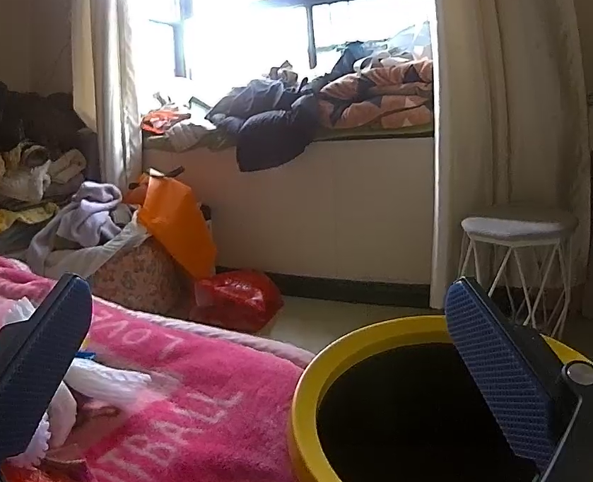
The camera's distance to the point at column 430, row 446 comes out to 0.42 metres.
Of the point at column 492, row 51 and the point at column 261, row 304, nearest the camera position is the point at column 492, row 51.
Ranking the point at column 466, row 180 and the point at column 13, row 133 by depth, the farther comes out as the point at column 13, row 133.
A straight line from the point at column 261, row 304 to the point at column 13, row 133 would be 1.28 metres long.
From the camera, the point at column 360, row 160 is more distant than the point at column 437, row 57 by 0.43 metres.
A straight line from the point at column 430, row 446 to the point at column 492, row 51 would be 1.19 metres long.
